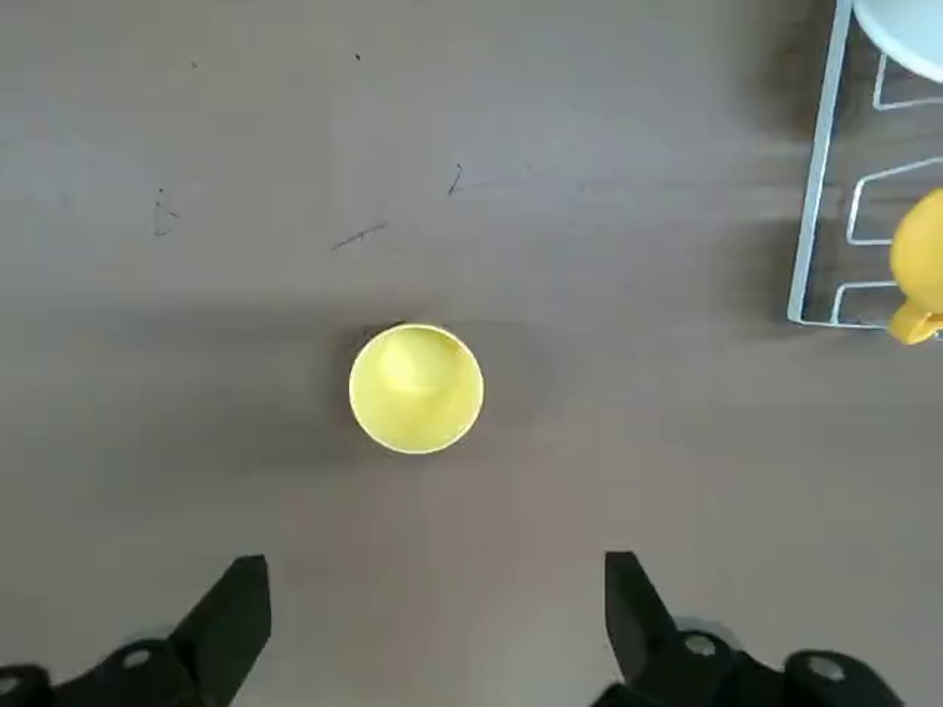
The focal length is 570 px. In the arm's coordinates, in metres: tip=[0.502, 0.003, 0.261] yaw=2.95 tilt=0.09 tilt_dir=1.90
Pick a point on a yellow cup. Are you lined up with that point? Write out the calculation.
Yellow cup: pixel (416, 388)
Going straight down, the gripper lands at: (446, 374)
Offset right in the picture ≈ -0.020 m
Offset up in the picture ≈ -0.010 m
Picture right, in the arm's axes = (cos(yaw), sin(yaw)) = (cos(2.95), sin(2.95)) = (-0.982, 0.190)
Picture up, in the arm's axes = (-sin(yaw), cos(yaw)) = (-0.190, -0.982)
Move = offset right · picture right + offset up · picture up = -0.020 · (-0.982, 0.190) + (-0.010) · (-0.190, -0.982) = (0.022, 0.006) m
Target = tip + move = (0.502, 0.003) + (0.022, 0.006) = (0.524, 0.009) m
Distance to move = √(0.022² + 0.006²) = 0.023 m
Lined up (within 0.02 m)? 0.023 ≥ 0.02, so no
